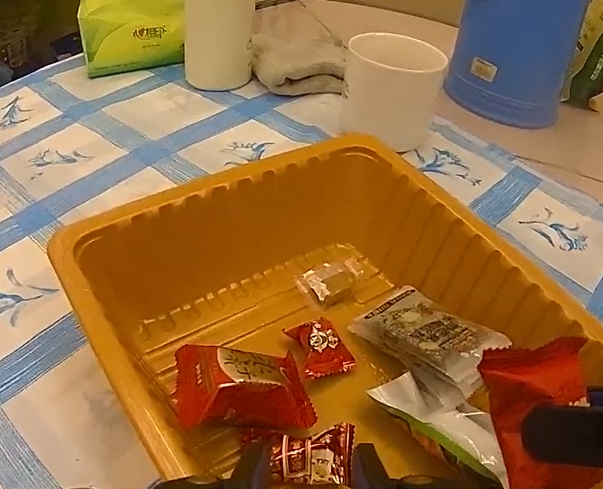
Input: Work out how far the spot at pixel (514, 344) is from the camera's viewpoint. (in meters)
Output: The depth is 0.29 meters.
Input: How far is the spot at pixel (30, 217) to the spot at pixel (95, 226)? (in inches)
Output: It comes to 6 inches.
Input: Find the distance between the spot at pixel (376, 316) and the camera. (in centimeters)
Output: The camera is 31 centimeters from the spot at pixel (376, 316).
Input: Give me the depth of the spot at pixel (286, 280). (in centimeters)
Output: 35 centimeters or so.
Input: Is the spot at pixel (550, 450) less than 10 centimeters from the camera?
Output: no
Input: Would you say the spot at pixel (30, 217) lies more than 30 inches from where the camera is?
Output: no
